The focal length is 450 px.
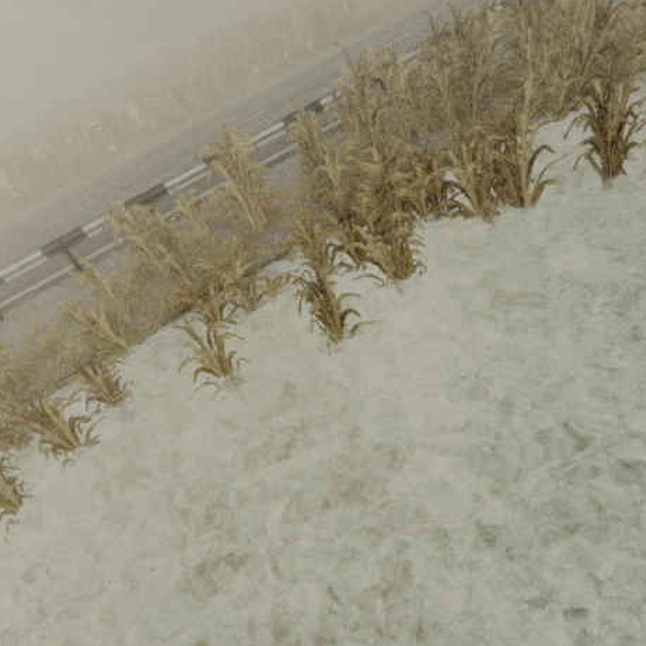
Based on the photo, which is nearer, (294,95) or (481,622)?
(481,622)

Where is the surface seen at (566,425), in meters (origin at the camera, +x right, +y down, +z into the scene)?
(2.36, 0.99, 4.72)

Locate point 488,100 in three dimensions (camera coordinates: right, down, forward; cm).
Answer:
(331, -455, 924)

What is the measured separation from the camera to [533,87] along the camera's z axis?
299 inches

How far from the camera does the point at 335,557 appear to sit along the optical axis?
4583 millimetres

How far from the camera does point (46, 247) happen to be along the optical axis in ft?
29.8

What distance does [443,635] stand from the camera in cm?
392

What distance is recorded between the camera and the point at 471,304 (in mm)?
6332

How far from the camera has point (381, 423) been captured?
5.51 meters

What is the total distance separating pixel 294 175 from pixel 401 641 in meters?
8.32

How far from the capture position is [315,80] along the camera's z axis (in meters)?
13.9

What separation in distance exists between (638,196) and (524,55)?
3516 mm

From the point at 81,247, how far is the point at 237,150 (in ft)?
17.3

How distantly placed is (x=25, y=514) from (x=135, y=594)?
6.43 ft

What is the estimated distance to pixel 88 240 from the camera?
34.3 ft

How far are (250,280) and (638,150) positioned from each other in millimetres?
6206

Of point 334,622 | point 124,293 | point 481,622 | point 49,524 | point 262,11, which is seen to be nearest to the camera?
point 481,622

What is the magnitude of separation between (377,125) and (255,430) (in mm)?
6126

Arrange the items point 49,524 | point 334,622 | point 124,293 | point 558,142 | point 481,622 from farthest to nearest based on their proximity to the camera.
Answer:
point 558,142 → point 124,293 → point 49,524 → point 334,622 → point 481,622

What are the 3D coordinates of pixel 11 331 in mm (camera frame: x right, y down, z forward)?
(-6440, 165, 8709)

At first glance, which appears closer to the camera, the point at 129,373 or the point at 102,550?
the point at 102,550

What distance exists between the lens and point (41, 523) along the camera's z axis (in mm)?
5774

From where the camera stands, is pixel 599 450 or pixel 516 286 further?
pixel 516 286
